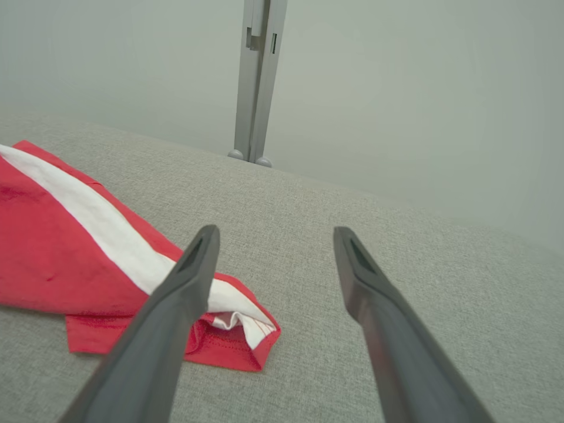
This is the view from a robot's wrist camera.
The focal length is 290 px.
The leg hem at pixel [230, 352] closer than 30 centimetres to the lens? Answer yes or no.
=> Yes.
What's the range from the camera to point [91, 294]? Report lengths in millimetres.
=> Roughly 167 millimetres.
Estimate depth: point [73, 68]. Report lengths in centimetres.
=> Roughly 66.5 centimetres.
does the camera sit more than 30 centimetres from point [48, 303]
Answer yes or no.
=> No.
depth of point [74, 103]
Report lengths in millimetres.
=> Roughly 717 millimetres.
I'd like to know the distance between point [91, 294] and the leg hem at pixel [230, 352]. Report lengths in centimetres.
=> Roughly 9.1 centimetres.
